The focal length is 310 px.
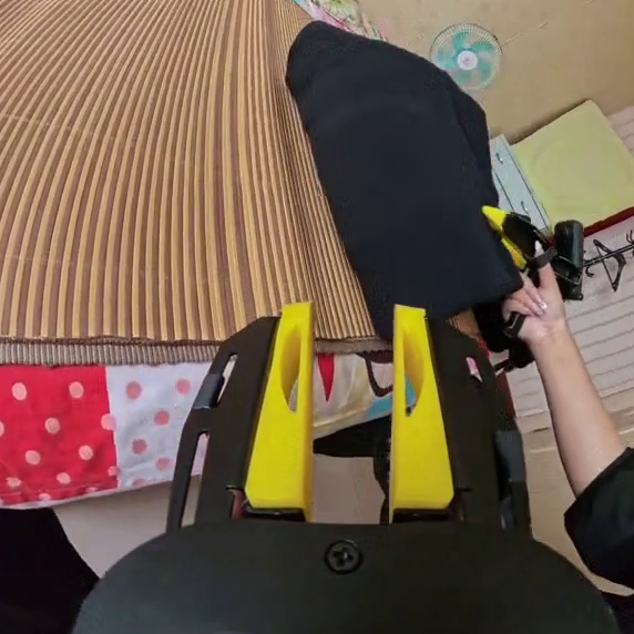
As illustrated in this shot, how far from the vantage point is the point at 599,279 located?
2019mm

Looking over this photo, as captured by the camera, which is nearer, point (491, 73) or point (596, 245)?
point (491, 73)

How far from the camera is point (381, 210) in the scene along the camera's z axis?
30.7 centimetres

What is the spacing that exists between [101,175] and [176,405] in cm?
16.5

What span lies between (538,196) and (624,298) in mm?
1208

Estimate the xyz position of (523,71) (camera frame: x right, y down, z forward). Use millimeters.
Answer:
(1424, -1789, 1502)

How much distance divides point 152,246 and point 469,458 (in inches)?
8.44

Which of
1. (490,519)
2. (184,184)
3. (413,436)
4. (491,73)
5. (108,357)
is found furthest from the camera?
(491,73)

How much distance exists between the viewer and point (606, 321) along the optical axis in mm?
1989

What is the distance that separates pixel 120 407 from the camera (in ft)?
0.517

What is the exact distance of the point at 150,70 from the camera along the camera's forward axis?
9.10 inches

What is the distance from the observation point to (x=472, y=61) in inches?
47.96

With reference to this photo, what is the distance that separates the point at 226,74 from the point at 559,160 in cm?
283.8

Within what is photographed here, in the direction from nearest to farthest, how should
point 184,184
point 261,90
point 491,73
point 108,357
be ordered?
point 108,357 < point 184,184 < point 261,90 < point 491,73

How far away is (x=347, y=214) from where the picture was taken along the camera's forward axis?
1.074ft

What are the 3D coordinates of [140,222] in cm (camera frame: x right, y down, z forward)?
(-12.4, -6.4, 19.4)

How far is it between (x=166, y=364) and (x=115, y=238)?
87mm

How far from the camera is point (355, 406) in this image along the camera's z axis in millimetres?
323

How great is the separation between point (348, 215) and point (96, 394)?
0.921 feet

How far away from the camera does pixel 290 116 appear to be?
1.187ft

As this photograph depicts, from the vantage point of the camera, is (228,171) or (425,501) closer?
(425,501)

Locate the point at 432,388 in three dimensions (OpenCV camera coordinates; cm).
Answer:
(3.3, 2.1, 8.4)
